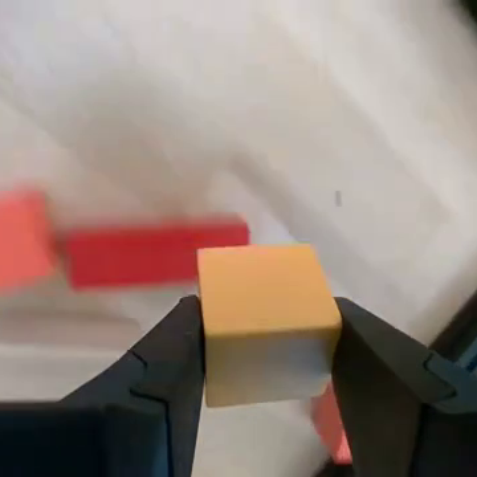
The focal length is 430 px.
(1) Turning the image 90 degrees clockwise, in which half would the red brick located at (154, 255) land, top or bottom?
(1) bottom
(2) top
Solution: 2
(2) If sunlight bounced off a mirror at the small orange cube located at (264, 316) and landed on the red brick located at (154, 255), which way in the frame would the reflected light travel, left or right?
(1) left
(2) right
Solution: 1
